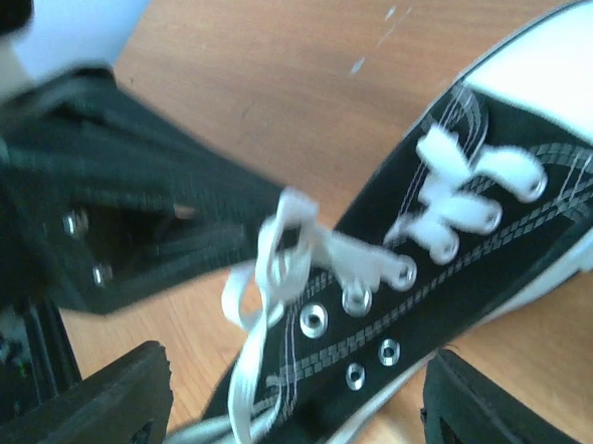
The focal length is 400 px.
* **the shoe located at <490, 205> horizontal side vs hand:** right
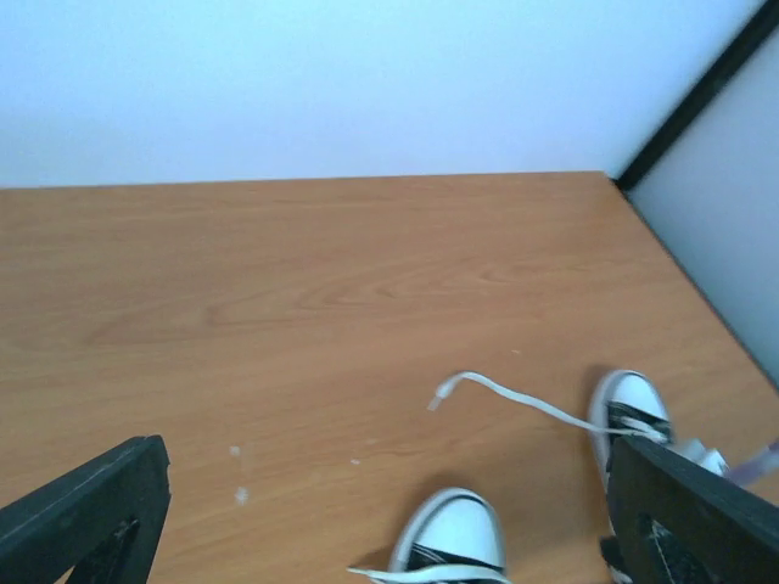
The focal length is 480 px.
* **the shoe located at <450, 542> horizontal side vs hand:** right
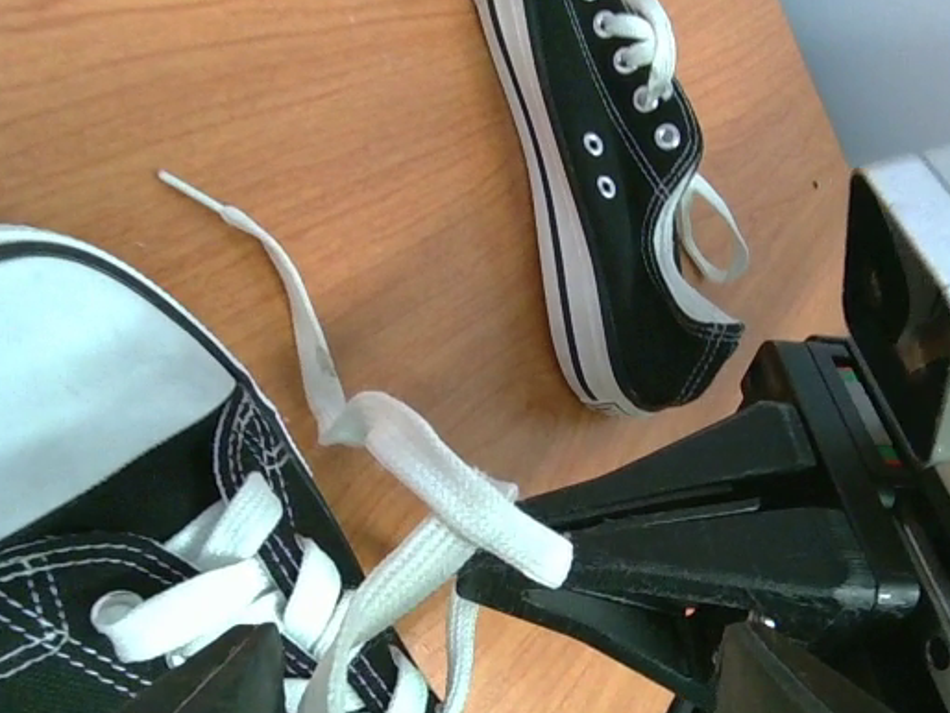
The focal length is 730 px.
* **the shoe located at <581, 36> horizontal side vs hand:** right
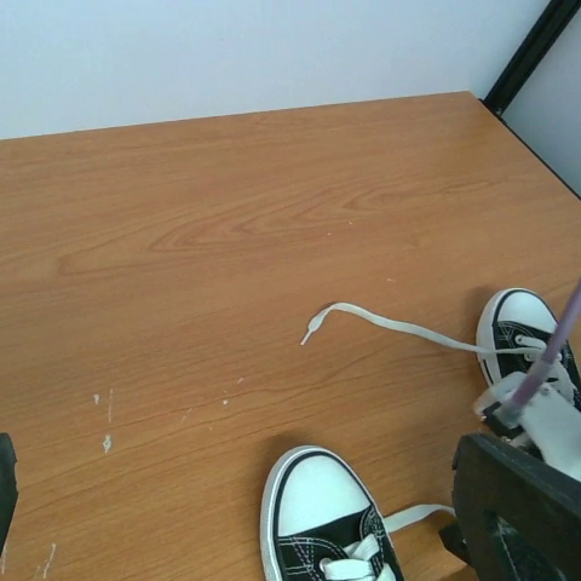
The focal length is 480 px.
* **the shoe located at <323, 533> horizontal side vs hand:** right
